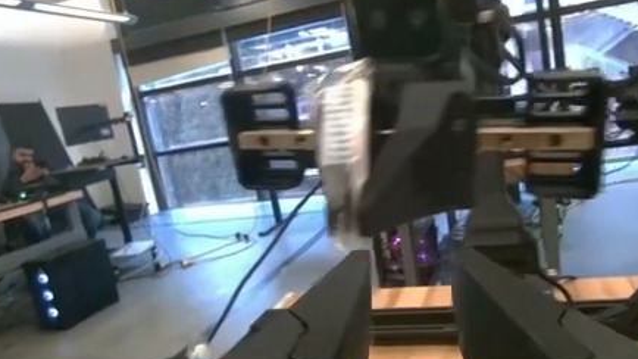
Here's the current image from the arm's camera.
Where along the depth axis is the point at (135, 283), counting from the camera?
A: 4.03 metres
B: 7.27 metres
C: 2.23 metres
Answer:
A
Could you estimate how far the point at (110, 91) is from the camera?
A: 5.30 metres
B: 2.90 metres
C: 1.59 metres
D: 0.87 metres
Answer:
A
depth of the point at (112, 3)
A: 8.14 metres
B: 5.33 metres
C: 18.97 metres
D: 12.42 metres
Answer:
B
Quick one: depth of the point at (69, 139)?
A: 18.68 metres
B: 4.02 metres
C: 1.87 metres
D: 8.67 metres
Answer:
B
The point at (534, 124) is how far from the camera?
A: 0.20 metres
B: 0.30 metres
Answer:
A
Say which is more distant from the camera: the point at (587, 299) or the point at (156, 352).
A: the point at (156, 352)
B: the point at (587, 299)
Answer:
A
